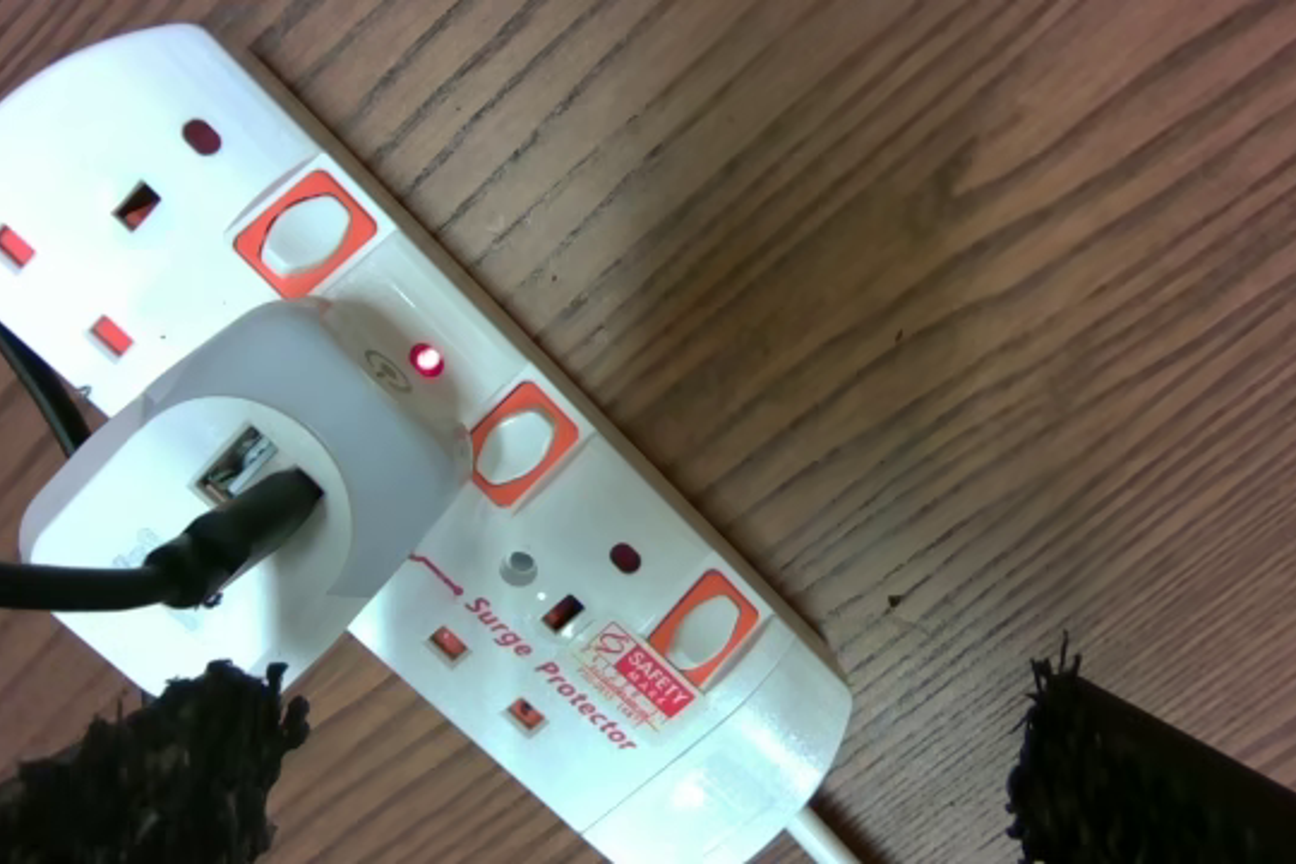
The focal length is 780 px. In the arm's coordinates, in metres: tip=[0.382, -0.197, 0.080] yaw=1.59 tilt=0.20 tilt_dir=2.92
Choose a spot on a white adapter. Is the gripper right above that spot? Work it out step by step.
White adapter: at (325, 392)
Where the gripper would land: (644, 525)
Offset right in the image: about -0.048 m
Offset up in the image: about 0.033 m
Image right, in the arm's axes = (cos(yaw), sin(yaw)) = (cos(1.59), sin(1.59)) = (-0.019, 1.000)
Image up, in the arm's axes = (-sin(yaw), cos(yaw)) = (-1.000, -0.019)
Move = offset right * image right + offset up * image up = -0.048 * (-0.019, 1.000) + 0.033 * (-1.000, -0.019) = (-0.032, -0.049) m
Goal = tip + move = (0.382, -0.197) + (-0.032, -0.049) = (0.350, -0.246) m
Length of the move = sqrt((-0.032)^2 + (-0.049)^2) = 0.059 m
Lined up (within 0.02 m)? 0.059 >= 0.02, so no
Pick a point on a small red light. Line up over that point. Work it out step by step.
Small red light: at (426, 363)
Where the gripper would land: (644, 525)
Offset right in the image: about -0.041 m
Offset up in the image: about 0.033 m
Image right, in the arm's axes = (cos(yaw), sin(yaw)) = (cos(1.59), sin(1.59)) = (-0.019, 1.000)
Image up, in the arm's axes = (-sin(yaw), cos(yaw)) = (-1.000, -0.019)
Move = offset right * image right + offset up * image up = -0.041 * (-0.019, 1.000) + 0.033 * (-1.000, -0.019) = (-0.032, -0.042) m
Goal = tip + move = (0.382, -0.197) + (-0.032, -0.042) = (0.350, -0.239) m
Length of the move = sqrt((-0.032)^2 + (-0.042)^2) = 0.053 m
Lined up before moving (within 0.02 m)? 0.053 >= 0.02, so no
